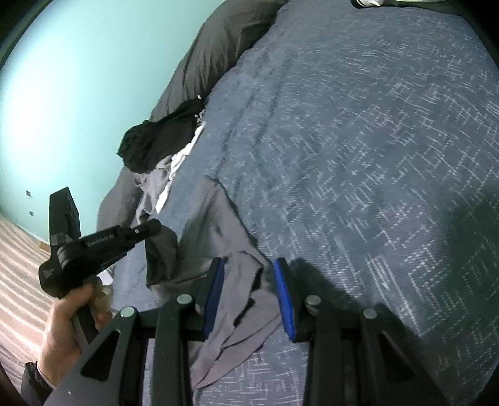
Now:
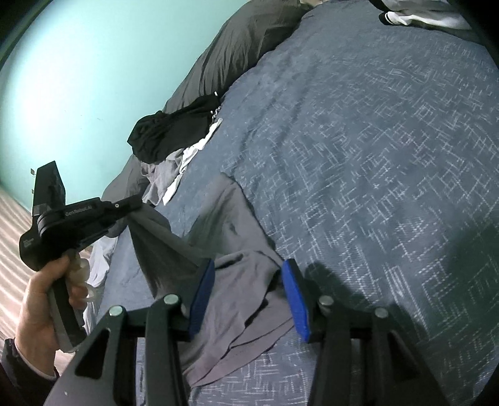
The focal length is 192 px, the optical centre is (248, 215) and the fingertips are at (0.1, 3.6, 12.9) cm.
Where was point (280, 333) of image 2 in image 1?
[268, 332]
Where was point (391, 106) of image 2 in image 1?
[365, 88]
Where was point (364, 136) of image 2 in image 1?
[339, 122]
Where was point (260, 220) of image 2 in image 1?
[242, 219]
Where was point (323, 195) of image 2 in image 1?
[300, 187]
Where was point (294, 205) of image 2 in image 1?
[273, 201]
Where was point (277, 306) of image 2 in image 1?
[262, 305]
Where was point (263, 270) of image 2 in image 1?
[246, 270]
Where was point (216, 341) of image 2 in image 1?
[210, 342]
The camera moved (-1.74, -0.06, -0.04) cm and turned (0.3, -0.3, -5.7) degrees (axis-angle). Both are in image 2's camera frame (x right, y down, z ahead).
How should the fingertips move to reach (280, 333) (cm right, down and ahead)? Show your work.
Match in image 1: (268, 332)
Lens distortion: too large to triangulate
Estimated depth ~ 12.2 cm
Right of the camera ~ 2.4 cm
Down from the camera ~ 8.8 cm
From the fingertips = (right, down, depth) - fingertips = (2.4, 8.8, 12.2) - (0.1, 3.6, 12.9) = (2.3, 5.2, -0.7) cm
If I closed now, would that point be between the fingertips? no
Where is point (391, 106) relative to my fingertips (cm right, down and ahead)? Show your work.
Match in image 1: (365, 88)
Lens distortion: too large to triangulate
Estimated depth ~ 11.9 cm
Right of the camera ~ 13.2 cm
Down from the camera ~ -10.0 cm
From the fingertips = (right, down, depth) - fingertips = (13.2, -10.0, 11.9) - (0.1, 3.6, 12.9) = (13.1, -13.6, -1.0) cm
If I closed now, would that point be between the fingertips? no
